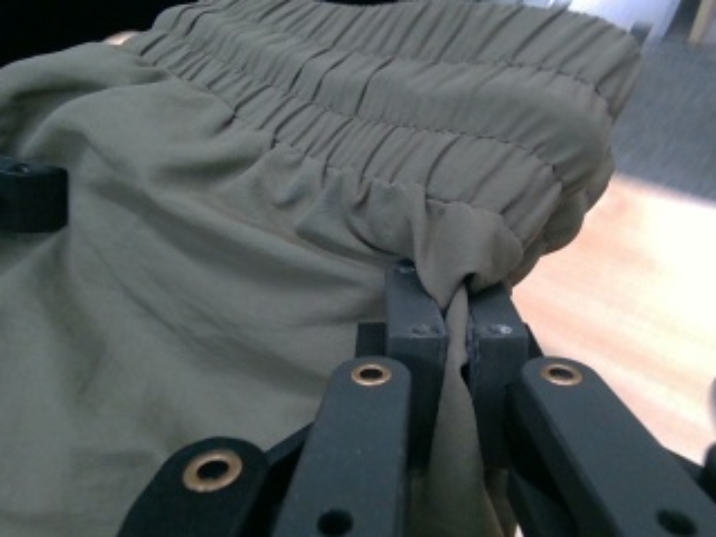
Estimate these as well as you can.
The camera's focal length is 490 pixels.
What's the camera's distance to point (195, 110)?
0.149 metres.
Tell me the distance between the camera and point (672, 307).
0.194 metres.
Do you think point (95, 455) or point (558, 119) is closer to the camera?
Point (558, 119).
Point (126, 220): more than 0.08 metres from the lens or not?
Yes.
Distance between point (672, 307) and point (126, 220) please
0.206 metres.
